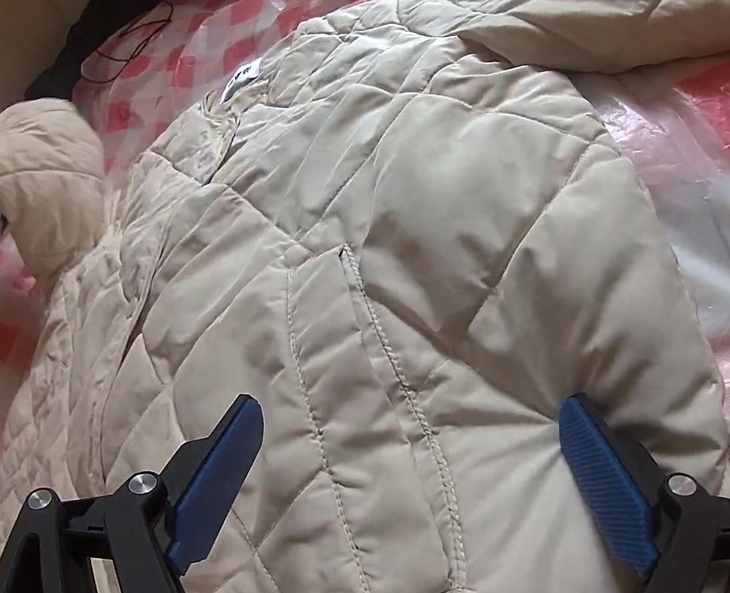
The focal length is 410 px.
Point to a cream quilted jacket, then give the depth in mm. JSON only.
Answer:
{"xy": [411, 202], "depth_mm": 163}

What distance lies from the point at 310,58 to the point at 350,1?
0.580 feet

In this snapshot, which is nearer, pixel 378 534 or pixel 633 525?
pixel 633 525

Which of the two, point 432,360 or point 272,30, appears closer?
point 432,360

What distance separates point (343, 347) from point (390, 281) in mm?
30

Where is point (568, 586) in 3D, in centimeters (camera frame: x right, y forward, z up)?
(4.5, 6.8, -6.8)

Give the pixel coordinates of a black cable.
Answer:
(144, 42)

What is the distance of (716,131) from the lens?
10.9 centimetres

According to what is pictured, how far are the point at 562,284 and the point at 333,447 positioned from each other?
0.294 ft

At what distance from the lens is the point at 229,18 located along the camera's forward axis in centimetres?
54.3

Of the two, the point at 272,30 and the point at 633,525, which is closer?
the point at 633,525

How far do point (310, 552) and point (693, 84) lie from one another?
252mm

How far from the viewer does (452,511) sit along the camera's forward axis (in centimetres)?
9.9

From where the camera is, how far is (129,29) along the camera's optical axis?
25.02 inches

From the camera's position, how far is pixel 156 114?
1.780 ft

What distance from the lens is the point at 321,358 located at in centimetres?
14.9

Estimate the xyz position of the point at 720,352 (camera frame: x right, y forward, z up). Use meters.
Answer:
(0.105, 0.087, -0.018)

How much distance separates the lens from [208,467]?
0.084 metres

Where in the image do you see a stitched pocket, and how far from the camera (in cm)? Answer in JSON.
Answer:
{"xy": [384, 428], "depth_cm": 12.6}

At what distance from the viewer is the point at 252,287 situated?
191mm
